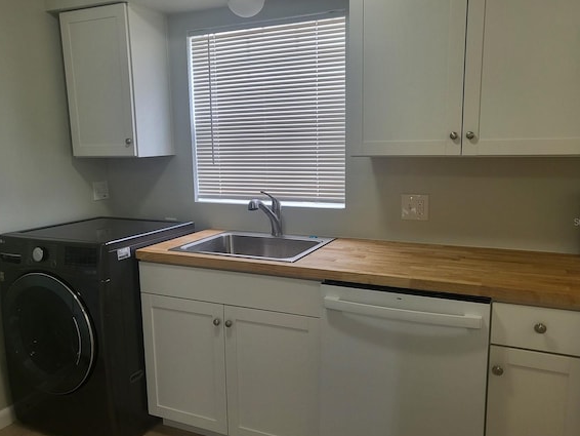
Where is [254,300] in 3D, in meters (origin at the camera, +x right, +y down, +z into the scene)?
(-0.15, 0.34, 1.95)

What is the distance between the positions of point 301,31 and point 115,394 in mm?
1949

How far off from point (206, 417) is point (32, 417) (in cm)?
92

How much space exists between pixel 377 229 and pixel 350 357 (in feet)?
2.41

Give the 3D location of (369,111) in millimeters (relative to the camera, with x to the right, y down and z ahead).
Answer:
(326, -437, 1923)

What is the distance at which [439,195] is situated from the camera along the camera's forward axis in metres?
2.16

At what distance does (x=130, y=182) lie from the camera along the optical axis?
9.42 ft

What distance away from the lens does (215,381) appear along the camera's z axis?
2.10 metres

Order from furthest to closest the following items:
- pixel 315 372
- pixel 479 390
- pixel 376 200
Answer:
pixel 376 200
pixel 315 372
pixel 479 390

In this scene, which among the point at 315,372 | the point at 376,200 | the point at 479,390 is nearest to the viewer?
the point at 479,390

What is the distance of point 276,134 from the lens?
8.21ft

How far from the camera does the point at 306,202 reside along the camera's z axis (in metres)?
2.48

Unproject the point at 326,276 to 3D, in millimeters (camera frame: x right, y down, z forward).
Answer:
(138, 223, 1778)

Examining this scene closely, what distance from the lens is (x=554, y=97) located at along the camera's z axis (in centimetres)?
165

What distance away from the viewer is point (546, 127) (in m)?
1.67

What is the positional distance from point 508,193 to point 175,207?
1.79 meters

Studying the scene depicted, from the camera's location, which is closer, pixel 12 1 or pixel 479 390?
pixel 479 390

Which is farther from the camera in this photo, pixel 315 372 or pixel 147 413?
pixel 147 413

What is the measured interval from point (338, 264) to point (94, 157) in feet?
5.50

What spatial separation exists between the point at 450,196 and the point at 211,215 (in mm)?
1302

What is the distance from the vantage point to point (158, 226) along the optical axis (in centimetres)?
249

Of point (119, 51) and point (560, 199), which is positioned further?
point (119, 51)

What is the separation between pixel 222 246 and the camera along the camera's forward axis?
98.5 inches
